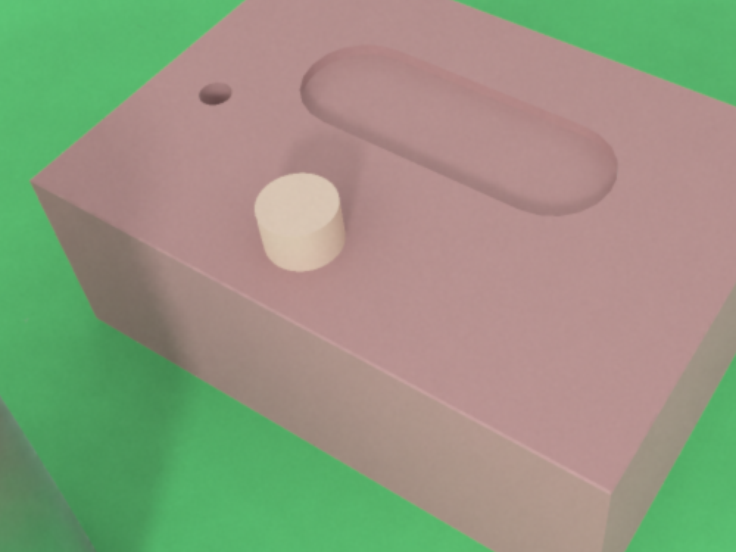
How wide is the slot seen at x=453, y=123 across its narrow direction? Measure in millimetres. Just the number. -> 34
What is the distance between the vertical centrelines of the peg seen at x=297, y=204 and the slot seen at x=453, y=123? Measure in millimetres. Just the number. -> 52
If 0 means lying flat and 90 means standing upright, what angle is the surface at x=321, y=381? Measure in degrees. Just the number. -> 90
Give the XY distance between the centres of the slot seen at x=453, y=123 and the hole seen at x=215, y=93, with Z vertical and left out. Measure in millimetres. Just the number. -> 66
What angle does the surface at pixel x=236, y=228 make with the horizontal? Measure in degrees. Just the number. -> 0
